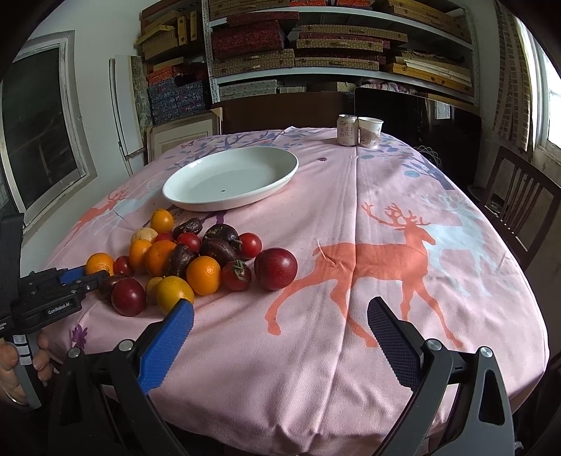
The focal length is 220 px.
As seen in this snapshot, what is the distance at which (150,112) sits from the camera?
1.312 meters

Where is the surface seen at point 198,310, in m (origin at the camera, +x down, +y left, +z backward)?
(0.066, 0.077, -0.183)

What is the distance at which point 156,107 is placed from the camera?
129.4cm

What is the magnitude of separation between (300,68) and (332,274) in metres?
1.370

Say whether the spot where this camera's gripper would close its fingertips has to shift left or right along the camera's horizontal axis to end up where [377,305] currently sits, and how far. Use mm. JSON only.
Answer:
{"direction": "right", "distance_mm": 48}

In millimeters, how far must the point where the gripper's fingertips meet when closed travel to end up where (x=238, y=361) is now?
62

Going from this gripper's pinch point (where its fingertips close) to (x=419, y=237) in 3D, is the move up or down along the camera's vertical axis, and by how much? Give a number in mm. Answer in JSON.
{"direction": "up", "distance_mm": 39}

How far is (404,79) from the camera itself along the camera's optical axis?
0.930 metres

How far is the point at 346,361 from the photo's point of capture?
0.133m

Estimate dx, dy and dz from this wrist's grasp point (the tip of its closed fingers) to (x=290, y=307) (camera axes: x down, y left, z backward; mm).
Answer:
(22, -6, -49)

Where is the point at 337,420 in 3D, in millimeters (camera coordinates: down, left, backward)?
(114, -35, -97)

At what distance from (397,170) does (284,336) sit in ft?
1.319

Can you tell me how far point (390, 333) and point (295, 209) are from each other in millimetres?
250

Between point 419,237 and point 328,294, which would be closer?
point 328,294

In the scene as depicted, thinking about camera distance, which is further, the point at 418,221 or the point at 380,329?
the point at 418,221

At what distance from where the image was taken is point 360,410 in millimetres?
100

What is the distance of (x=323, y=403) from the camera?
0.355 feet

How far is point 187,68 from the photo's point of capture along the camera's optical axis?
1249mm

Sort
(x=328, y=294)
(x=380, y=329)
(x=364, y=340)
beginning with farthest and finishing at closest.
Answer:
(x=328, y=294) → (x=364, y=340) → (x=380, y=329)

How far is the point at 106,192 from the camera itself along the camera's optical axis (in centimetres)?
108.5

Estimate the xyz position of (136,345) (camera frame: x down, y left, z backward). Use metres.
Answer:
(0.042, 0.057, -0.063)

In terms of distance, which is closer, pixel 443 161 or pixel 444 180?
pixel 444 180

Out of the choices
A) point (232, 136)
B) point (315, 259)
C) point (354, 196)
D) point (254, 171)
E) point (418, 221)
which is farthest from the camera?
point (232, 136)

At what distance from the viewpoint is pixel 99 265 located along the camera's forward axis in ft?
0.629

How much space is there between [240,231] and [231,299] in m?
0.110

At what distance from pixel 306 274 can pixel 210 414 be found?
0.153 m

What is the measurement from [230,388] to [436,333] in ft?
0.552
